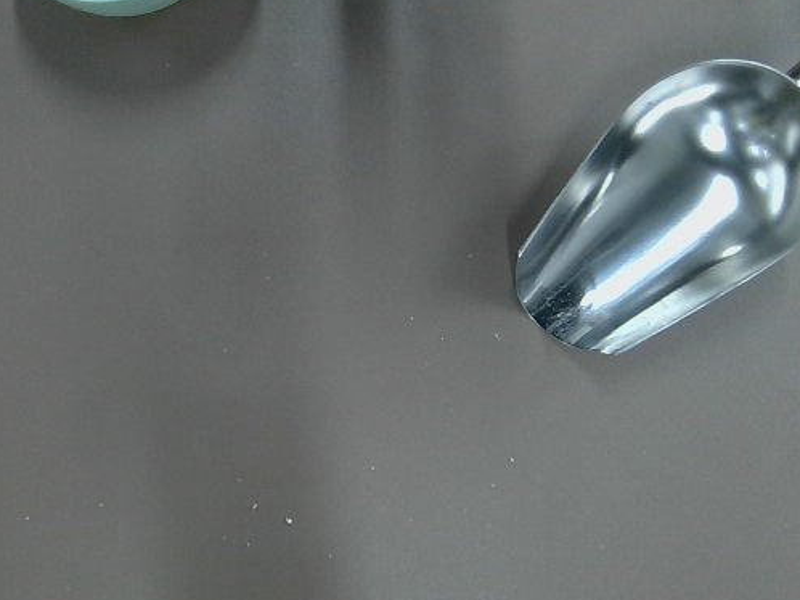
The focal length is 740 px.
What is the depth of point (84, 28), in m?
0.41
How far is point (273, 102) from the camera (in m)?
0.40
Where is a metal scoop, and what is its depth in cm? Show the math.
Pixel: (689, 200)
Edges: (626, 111), (732, 288)
Apparent size = √((732 - 626)² + (288 - 111)²) = 206 px
Actual size ≈ 9.7 cm
Distance = focal length · actual size / apparent size = 740 · 9.7 / 206 = 34.8 cm
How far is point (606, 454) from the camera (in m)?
0.38
